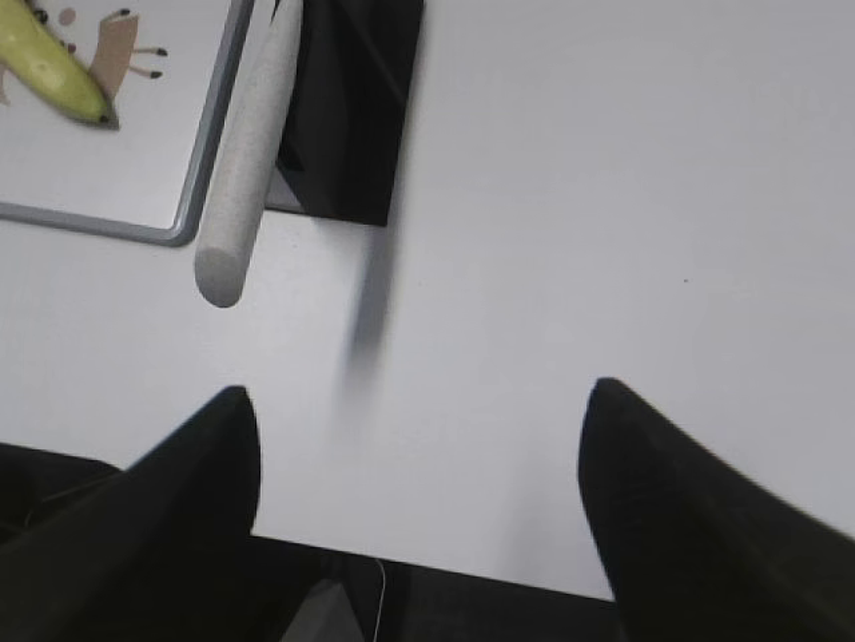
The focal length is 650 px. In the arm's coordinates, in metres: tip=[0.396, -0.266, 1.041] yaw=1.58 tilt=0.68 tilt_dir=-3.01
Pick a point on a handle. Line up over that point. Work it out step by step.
Handle: pixel (247, 157)
Where the gripper would land: (461, 453)
Offset right in the image ≈ -0.074 m
Offset up in the image ≈ 0.107 m
Image right, in the arm's axes = (cos(yaw), sin(yaw)) = (cos(1.58), sin(1.58)) = (-0.009, 1.000)
Image up, in the arm's axes = (-sin(yaw), cos(yaw)) = (-1.000, -0.009)
Move = offset right * image right + offset up * image up = -0.074 * (-0.009, 1.000) + 0.107 * (-1.000, -0.009) = (-0.106, -0.075) m
Target = tip + move = (0.396, -0.266) + (-0.106, -0.075) = (0.290, -0.341) m
Length of the move = sqrt((-0.106)^2 + (-0.075)^2) = 0.130 m
Lined up to begin with (within 0.02 m)? 0.130 >= 0.02, so no
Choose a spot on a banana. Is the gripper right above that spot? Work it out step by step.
Banana: pixel (34, 54)
Where the gripper would land: (461, 453)
Offset right in the image ≈ -0.239 m
Offset up in the image ≈ 0.225 m
Image right, in the arm's axes = (cos(yaw), sin(yaw)) = (cos(1.58), sin(1.58)) = (-0.009, 1.000)
Image up, in the arm's axes = (-sin(yaw), cos(yaw)) = (-1.000, -0.009)
Move = offset right * image right + offset up * image up = -0.239 * (-0.009, 1.000) + 0.225 * (-1.000, -0.009) = (-0.223, -0.241) m
Target = tip + move = (0.396, -0.266) + (-0.223, -0.241) = (0.173, -0.507) m
Length of the move = sqrt((-0.223)^2 + (-0.241)^2) = 0.328 m
Lined up (within 0.02 m)? 0.328 >= 0.02, so no
